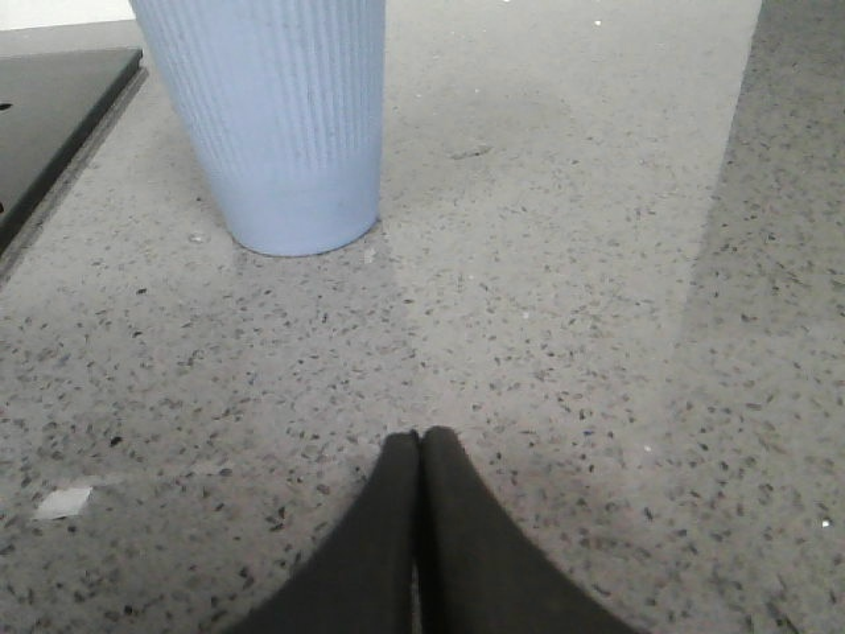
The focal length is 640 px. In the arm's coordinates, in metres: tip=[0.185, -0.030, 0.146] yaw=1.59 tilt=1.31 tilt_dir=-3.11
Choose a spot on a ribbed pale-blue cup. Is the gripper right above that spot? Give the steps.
Ribbed pale-blue cup: at (270, 119)
Where the gripper would land: (444, 566)
Error right in the image ≈ -0.040 m
Error up in the image ≈ 0.110 m
Image right, in the arm's axes = (cos(yaw), sin(yaw)) = (cos(1.59), sin(1.59)) = (-0.019, 1.000)
Image up, in the arm's axes = (-sin(yaw), cos(yaw)) = (-1.000, -0.019)
Move = error right × image right + error up × image up = -0.040 × (-0.019, 1.000) + 0.110 × (-1.000, -0.019) = (-0.109, -0.042) m
New position = tip + move = (0.185, -0.030) + (-0.109, -0.042) = (0.076, -0.072) m
Distance to move = √((-0.109)² + (-0.042)²) = 0.117 m
Lined up (within 0.02 m)? 0.117 ≥ 0.02, so no
